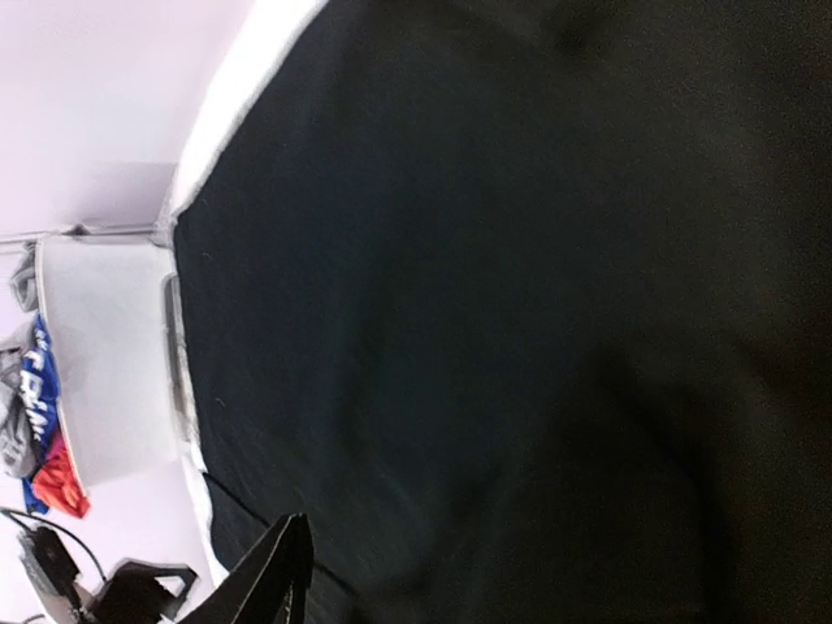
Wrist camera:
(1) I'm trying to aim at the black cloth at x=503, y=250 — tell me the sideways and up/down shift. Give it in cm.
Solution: Right 2.3 cm and up 5.4 cm.
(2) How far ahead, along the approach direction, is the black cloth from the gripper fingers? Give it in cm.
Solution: 4.0 cm.
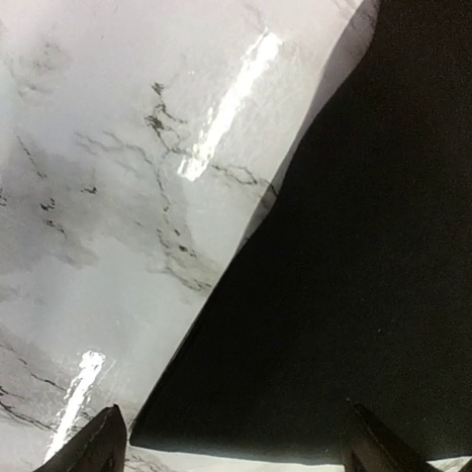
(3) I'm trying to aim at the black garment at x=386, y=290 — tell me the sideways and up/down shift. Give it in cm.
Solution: Right 6.7 cm and up 1.4 cm.
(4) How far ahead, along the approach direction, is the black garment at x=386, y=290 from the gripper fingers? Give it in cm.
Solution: 5.4 cm.
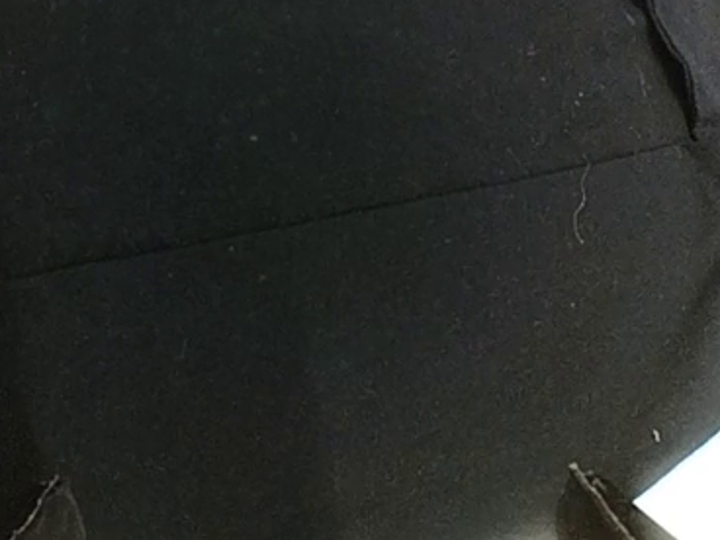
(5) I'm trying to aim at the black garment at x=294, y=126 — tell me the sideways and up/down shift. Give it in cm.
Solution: Left 0.7 cm and up 2.5 cm.
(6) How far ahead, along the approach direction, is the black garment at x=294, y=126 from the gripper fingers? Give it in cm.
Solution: 10.8 cm.
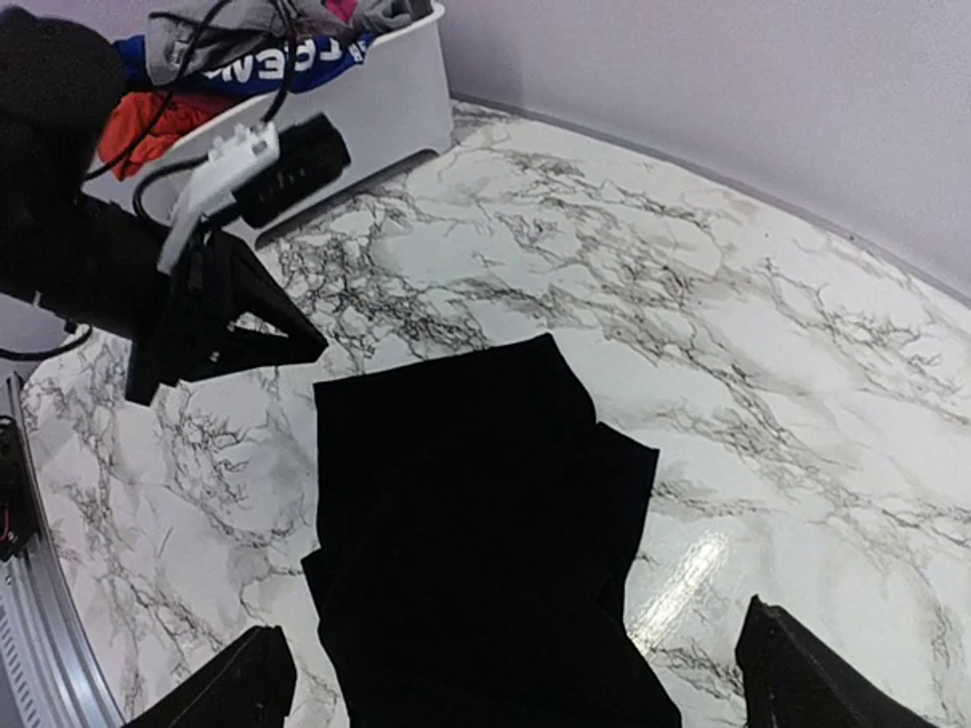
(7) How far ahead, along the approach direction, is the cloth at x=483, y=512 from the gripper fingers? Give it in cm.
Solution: 20.4 cm.
